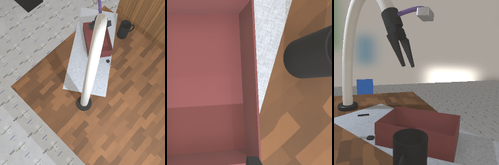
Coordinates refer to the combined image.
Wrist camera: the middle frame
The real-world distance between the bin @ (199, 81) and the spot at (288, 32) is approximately eighteen centimetres.
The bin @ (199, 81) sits thirty-six centimetres from the camera.
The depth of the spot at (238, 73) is thirty-eight centimetres.
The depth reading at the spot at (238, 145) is thirty-seven centimetres.
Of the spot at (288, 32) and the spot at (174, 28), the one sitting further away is the spot at (288, 32).
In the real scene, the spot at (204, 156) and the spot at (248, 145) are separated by seven centimetres, point to point.
